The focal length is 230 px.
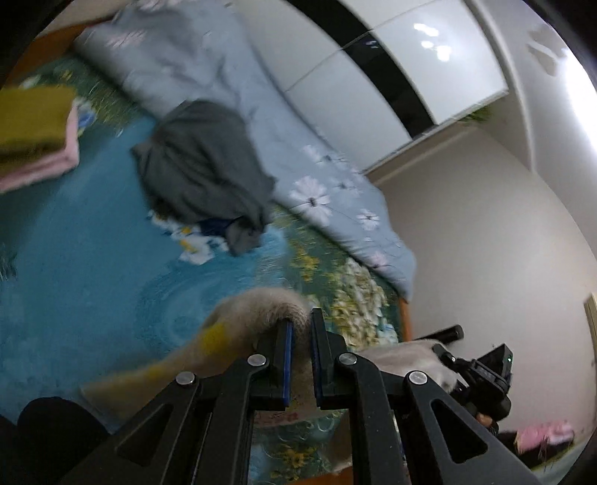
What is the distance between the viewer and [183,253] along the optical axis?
42.1cm

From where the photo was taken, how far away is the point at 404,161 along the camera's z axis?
2912mm

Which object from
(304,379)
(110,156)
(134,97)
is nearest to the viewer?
(304,379)

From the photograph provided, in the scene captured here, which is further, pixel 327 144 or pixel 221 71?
pixel 327 144

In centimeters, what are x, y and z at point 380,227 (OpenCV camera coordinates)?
(44.1, -14.6, 113.3)

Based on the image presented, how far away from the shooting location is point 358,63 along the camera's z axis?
1.171m

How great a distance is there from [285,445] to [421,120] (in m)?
2.153

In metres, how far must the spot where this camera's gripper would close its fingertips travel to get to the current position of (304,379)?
0.038

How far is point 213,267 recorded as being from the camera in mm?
460

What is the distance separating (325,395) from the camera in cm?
6.4

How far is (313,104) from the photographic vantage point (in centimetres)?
147.2

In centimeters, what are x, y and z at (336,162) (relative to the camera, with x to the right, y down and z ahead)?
(24.9, -57.5, 132.4)

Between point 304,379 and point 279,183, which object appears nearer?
point 304,379

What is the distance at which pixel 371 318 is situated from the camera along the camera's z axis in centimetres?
85.4

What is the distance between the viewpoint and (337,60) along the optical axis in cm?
117.8

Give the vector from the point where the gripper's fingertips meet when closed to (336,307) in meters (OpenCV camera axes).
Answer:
(0.129, 0.134, 0.583)

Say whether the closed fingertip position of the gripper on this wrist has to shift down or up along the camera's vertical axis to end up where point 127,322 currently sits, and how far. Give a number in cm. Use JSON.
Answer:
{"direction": "down", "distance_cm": 7.4}

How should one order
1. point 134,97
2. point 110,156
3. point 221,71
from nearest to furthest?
point 110,156
point 134,97
point 221,71

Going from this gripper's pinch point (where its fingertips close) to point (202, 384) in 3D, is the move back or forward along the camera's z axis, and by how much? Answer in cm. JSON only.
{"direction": "back", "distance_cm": 6.4}

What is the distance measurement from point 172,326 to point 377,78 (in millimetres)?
1884

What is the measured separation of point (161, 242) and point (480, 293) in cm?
219.9

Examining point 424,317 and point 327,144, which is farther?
point 424,317

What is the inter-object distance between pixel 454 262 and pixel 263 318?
2328mm

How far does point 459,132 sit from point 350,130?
2.019 meters

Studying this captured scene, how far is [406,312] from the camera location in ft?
3.838

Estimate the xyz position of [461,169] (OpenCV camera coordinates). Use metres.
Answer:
(2.005, -1.030, 2.102)

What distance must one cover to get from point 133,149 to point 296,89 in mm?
1438
